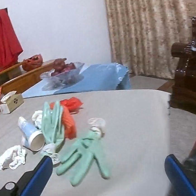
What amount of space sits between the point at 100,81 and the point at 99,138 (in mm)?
452

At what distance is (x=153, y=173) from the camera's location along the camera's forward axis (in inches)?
7.82

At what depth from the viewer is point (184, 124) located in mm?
994

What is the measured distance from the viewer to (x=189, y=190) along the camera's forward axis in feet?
0.175

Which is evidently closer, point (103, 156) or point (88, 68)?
point (103, 156)

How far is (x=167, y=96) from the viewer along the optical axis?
492 millimetres

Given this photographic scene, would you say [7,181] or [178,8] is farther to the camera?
[178,8]

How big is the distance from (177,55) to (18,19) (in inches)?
72.84

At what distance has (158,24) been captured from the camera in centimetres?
179.3

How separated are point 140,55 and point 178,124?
1550mm

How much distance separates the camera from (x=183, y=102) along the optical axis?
117.7cm

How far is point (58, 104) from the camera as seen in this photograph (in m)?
0.339

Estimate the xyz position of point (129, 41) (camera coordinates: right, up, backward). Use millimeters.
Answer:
(531, 1012, -2280)

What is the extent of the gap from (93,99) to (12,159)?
0.346 meters

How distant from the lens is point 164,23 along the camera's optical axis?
1.717 metres

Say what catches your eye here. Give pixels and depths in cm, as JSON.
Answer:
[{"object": "grey table", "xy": [131, 120], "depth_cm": 35.8}]

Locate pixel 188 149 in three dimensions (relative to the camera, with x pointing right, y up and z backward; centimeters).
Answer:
(61.4, -33.3, -75.7)

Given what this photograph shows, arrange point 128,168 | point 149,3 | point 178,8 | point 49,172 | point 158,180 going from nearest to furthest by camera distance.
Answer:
point 49,172
point 158,180
point 128,168
point 178,8
point 149,3
